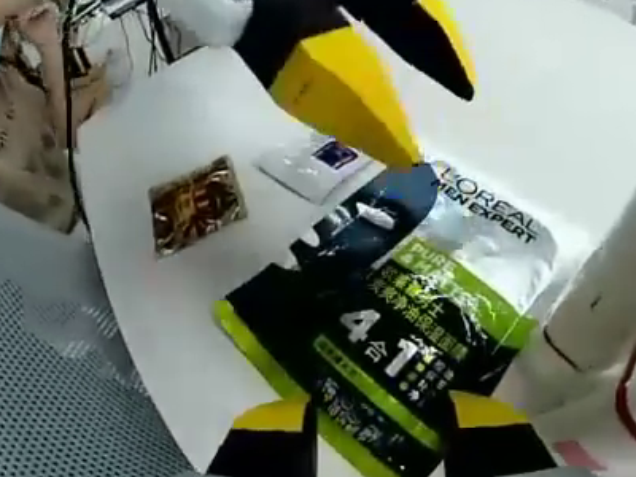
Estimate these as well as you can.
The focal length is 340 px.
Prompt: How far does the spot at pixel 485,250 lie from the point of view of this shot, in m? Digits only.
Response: 0.146

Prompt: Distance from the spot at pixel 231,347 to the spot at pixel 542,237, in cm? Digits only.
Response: 16.2

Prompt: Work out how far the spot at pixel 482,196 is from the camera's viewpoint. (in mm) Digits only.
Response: 167

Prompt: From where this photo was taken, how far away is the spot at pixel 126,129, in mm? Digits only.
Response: 299

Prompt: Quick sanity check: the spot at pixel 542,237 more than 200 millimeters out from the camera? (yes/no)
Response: No

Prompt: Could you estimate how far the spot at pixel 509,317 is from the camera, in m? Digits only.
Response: 0.123

